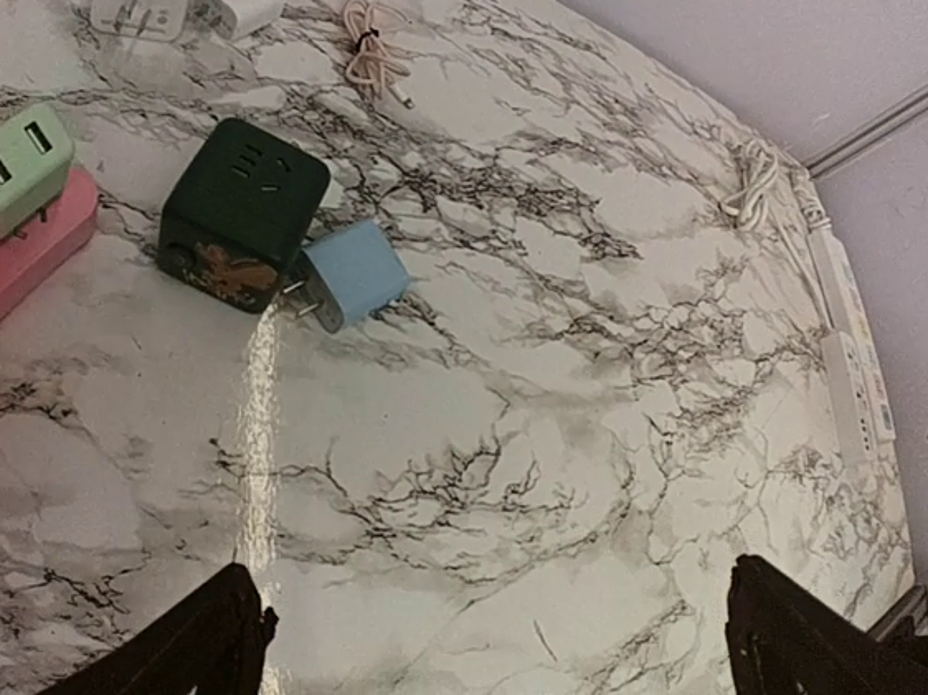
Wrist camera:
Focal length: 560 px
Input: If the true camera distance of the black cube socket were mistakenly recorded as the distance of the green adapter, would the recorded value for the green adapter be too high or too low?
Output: too high
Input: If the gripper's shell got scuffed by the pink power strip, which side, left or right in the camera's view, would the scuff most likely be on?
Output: left
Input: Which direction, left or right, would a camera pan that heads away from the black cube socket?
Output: right
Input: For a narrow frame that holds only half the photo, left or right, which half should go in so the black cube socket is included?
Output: left
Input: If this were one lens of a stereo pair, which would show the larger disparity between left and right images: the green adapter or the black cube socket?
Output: the green adapter
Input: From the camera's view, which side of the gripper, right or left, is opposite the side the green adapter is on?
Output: right
